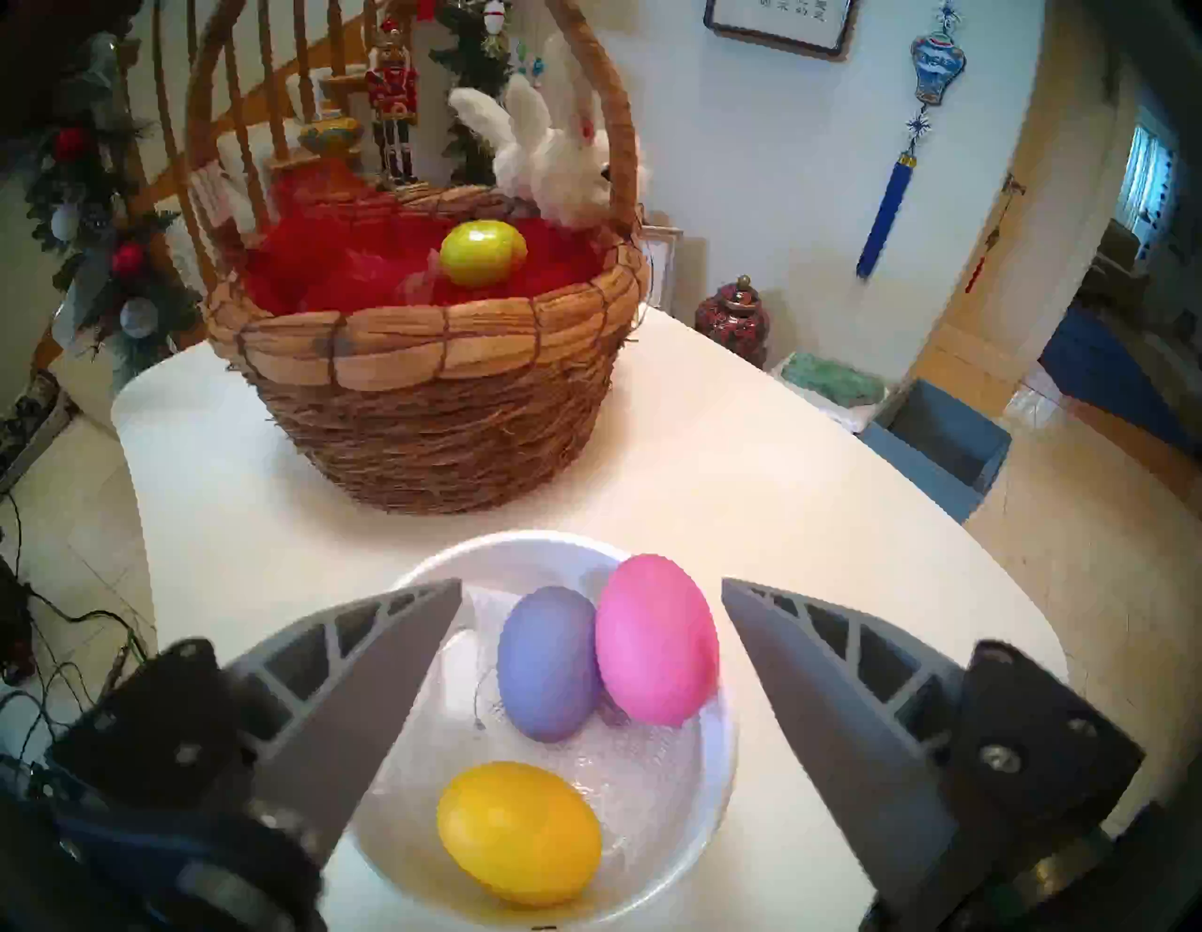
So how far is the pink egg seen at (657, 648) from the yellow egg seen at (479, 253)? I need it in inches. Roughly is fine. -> Looks like 8in.
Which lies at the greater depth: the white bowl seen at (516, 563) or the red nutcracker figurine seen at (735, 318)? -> The red nutcracker figurine, it's more distant.
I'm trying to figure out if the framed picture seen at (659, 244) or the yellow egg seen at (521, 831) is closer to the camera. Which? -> Looks like the yellow egg.
